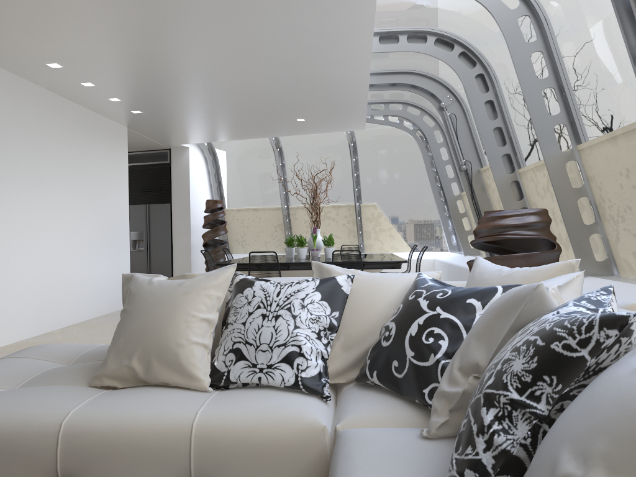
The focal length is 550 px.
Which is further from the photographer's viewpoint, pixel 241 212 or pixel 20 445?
pixel 241 212

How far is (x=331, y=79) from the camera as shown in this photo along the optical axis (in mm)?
6388

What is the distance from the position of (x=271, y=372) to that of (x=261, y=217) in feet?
32.2

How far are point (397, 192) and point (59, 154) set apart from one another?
624 cm

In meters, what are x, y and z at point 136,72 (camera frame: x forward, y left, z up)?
(5.99, 1.98, 1.81)

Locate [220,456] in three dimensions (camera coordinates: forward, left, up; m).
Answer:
(1.81, 0.32, -0.72)

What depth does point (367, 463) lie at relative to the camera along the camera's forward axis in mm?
1444

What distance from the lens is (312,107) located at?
7747 millimetres

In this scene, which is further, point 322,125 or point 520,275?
point 322,125

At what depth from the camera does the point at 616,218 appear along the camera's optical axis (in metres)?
3.95

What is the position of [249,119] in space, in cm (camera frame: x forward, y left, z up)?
(848, 105, 183)

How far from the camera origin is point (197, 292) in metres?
2.31

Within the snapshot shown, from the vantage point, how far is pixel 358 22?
186 inches

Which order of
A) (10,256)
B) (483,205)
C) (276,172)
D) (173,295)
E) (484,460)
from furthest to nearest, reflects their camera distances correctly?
(276,172) → (483,205) → (10,256) → (173,295) → (484,460)

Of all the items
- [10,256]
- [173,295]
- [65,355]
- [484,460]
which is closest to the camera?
[484,460]

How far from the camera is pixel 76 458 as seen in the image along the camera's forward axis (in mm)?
1846

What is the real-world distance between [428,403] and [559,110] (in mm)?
3467

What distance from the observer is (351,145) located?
35.2 ft

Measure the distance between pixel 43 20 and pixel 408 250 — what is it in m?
7.97

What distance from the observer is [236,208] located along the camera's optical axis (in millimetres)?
11908

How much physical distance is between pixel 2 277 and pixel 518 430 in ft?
19.3

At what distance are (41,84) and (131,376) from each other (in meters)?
5.33

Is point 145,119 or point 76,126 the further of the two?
point 145,119
